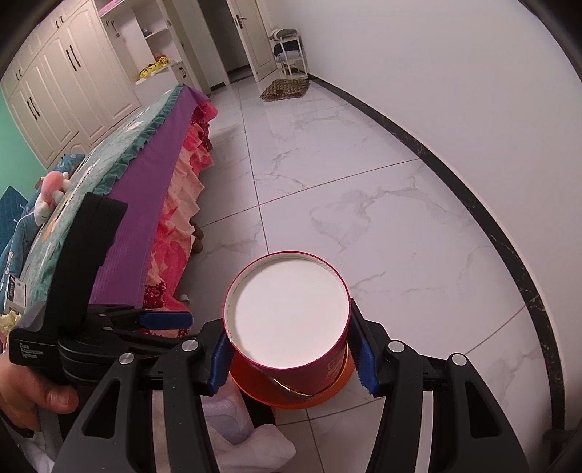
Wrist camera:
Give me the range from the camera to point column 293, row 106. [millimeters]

~1478 mm

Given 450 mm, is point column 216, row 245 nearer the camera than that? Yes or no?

no

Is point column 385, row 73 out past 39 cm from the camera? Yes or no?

yes

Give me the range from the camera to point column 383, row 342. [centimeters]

~7.9 cm

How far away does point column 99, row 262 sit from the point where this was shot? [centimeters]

~8.8 cm

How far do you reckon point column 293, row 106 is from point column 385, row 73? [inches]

~33.1 in

